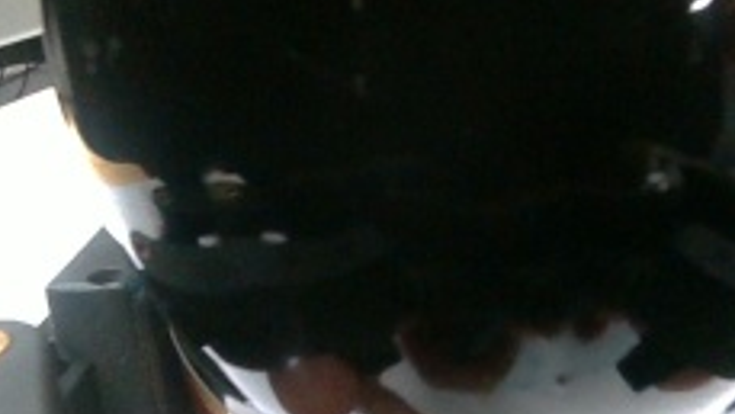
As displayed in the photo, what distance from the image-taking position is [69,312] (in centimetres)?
8.5

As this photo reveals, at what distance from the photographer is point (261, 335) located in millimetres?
61

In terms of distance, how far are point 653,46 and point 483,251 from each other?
18mm

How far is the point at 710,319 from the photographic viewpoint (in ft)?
0.17

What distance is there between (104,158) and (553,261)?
0.121ft

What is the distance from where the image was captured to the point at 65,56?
0.189 feet

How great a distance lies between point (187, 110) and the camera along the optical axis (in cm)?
5.1

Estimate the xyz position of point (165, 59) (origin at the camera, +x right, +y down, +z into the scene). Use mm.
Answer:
(-14, -10, 50)

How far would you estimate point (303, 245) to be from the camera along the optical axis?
0.05 meters

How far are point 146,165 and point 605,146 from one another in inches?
1.35

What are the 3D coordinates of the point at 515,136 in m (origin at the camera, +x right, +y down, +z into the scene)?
(0.010, -0.005, 0.045)

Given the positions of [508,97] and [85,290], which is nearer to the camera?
[508,97]

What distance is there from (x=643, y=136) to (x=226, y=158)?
0.03 m

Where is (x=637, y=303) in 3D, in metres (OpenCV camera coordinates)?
(0.021, 0.007, 0.051)

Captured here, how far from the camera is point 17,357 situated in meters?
0.08

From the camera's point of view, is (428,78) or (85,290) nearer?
(428,78)

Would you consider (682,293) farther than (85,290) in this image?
No

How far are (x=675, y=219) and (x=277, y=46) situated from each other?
0.03m

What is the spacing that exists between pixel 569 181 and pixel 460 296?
0.01 m

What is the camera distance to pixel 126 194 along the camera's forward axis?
59mm

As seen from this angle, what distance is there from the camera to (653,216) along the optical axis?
0.05 metres
